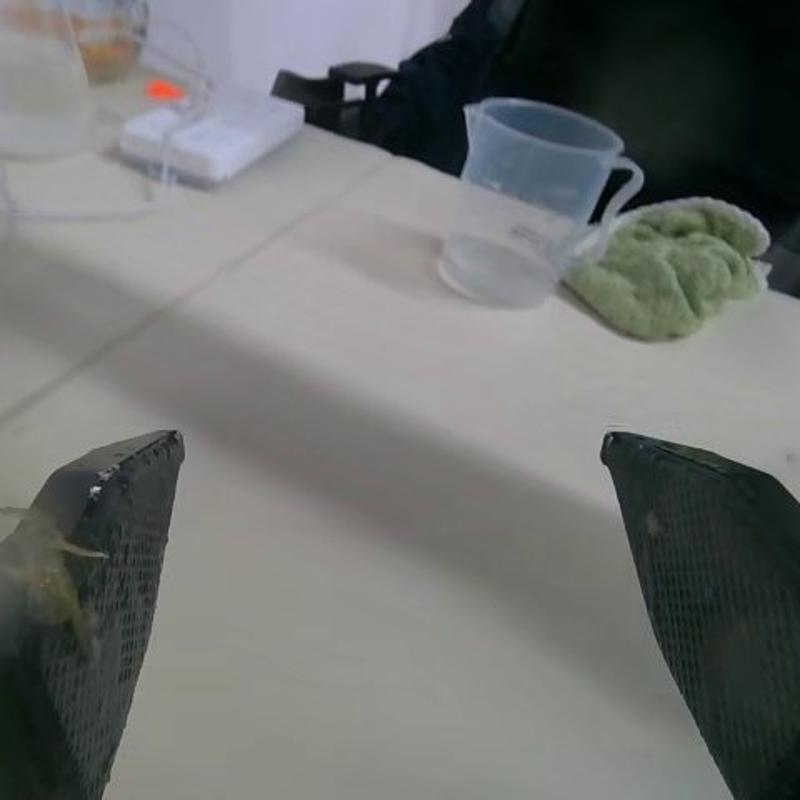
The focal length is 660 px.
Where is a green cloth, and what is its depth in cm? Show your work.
Pixel: (670, 267)
Endpoints: (594, 310), (751, 217)
Size in pixels = sqrt((751 - 594)^2 + (310 - 217)^2) = 182 px
True size ≈ 13.0 cm
Distance = focal length * true size / size in pixels = 660 * 13.0 / 182 = 47.1 cm
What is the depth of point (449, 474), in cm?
30.3
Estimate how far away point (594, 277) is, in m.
0.450
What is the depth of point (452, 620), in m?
0.241
